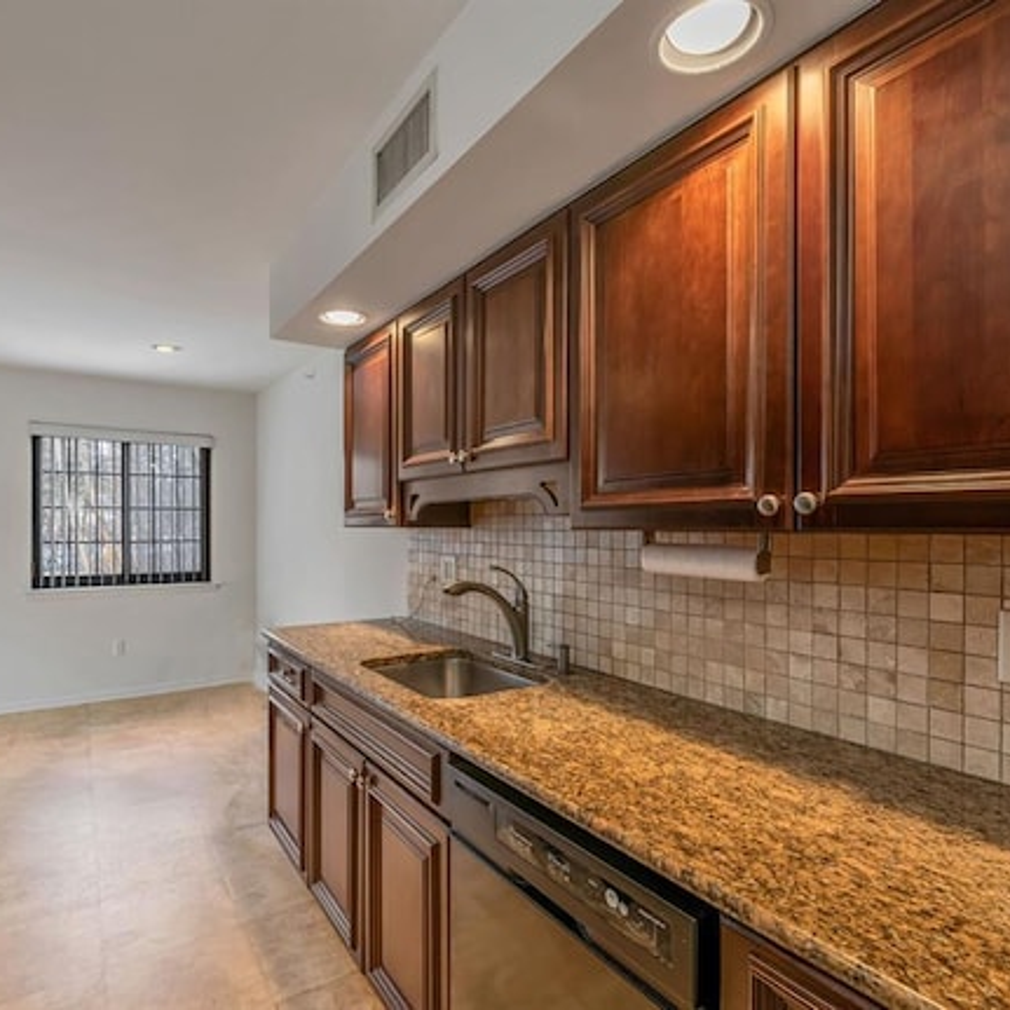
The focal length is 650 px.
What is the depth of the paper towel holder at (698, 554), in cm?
129.0
